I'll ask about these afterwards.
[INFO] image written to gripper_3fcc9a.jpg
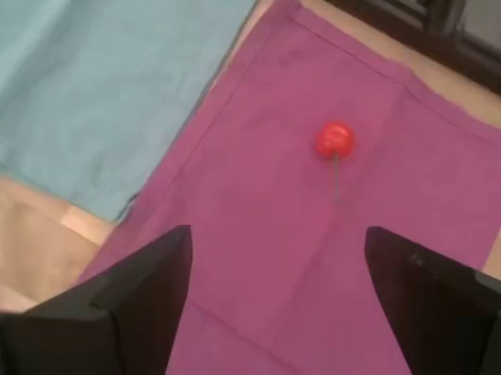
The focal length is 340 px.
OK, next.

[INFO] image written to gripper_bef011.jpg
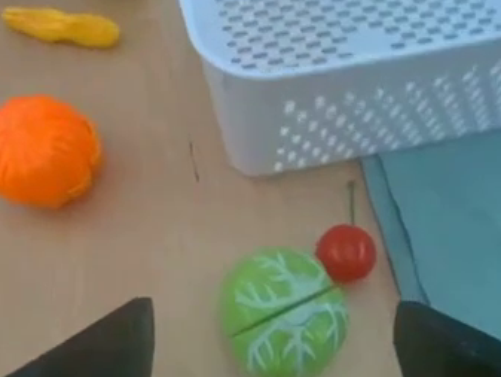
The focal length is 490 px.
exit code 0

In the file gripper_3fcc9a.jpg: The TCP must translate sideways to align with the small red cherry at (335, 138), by 4 cm to the right.
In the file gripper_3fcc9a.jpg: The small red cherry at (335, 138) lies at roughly 22 cm from the camera.
